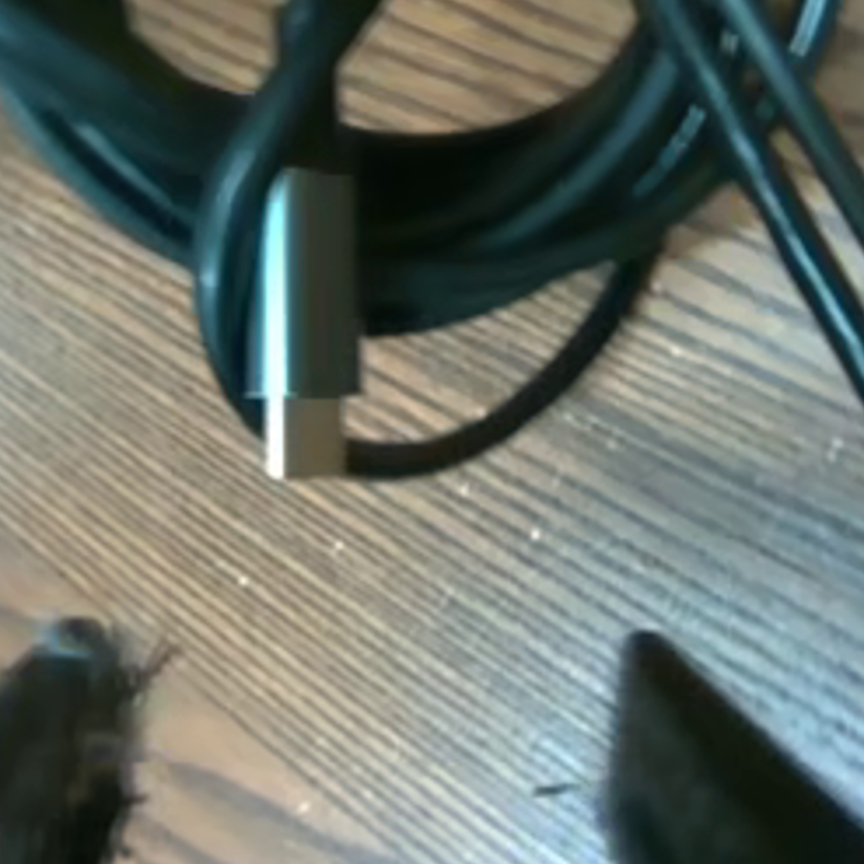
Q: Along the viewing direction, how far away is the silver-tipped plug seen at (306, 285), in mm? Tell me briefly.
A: In camera coordinates, the silver-tipped plug seen at (306, 285) has a depth of 105 millimeters.
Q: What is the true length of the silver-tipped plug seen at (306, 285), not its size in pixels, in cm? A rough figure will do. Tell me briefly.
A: Taking its longest dimension, the silver-tipped plug seen at (306, 285) measures about 3 centimeters.
